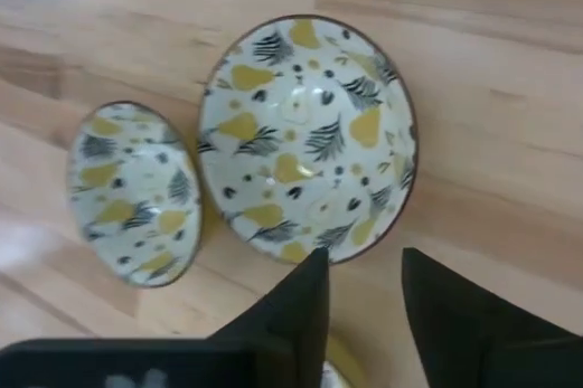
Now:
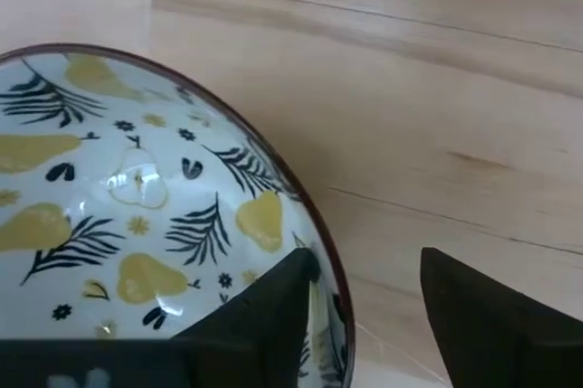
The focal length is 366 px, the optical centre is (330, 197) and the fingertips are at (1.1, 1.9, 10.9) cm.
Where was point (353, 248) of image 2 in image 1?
[430, 152]
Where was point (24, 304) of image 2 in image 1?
[231, 169]
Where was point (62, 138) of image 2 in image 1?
[266, 73]
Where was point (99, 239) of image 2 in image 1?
[268, 142]
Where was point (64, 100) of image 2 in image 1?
[279, 47]
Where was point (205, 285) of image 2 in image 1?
[326, 174]
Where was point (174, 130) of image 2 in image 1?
[322, 71]
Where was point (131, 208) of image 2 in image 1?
[288, 123]
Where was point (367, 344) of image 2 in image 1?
[423, 221]
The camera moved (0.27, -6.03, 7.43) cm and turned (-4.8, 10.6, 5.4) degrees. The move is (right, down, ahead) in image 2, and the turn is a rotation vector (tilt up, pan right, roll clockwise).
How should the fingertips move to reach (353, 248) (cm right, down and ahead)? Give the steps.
Same point in image 1: (430, 152)
Lens distortion: small
With the camera's turn undone = (430, 152) rotated by (4.8, -10.6, -5.4) degrees = (355, 116)
Disparity in y = 116 - 248 = -132 px
Pixels from centre = 116 - 197 = -81 px
Depth = (focal length * move down - pixels from centre * move ahead) / disparity = (366 * (-6.03) - (-81) * 7.43) / (-132) = (-2206.98 - (-601.83)) / (-132) = -1605.15 / (-132) = 12.2 cm
Right of the camera = (x - centre x) * depth / focal length = (353 - 330) * 12.2 / 366 = 0.8 cm
Down from the camera = (y - centre y) * depth / focal length = (248 - 197) * 12.2 / 366 = 1.7 cm
Offset = (right, down, depth) - fingertips = (0.8, 1.7, 12.2) - (1.1, 1.9, 10.9) = (-0.3, -0.2, 1.3) cm
Would closing now pinch that exact spot? maybe
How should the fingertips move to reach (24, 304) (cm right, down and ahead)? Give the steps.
Same point in image 1: (231, 169)
Lens distortion: small
With the camera's turn undone = (231, 169) rotated by (4.8, -10.6, -5.4) degrees = (148, 148)
Disparity in y = 148 - 304 = -156 px
Pixels from centre = 148 - 197 = -49 px
Depth = (focal length * move down - pixels from centre * move ahead) / disparity = (366 * (-6.03) - (-49) * 7.43) / (-156) = (-2206.98 - (-364.07)) / (-156) = -1842.91 / (-156) = 11.8 cm
Right of the camera ~ -10.0 cm
Down from the camera ~ 3.5 cm
Offset = (right, down, depth) - fingertips = (-10.0, 3.5, 11.8) - (1.1, 1.9, 10.9) = (-11.1, 1.6, 0.9) cm
Would closing now pinch that exact spot? no
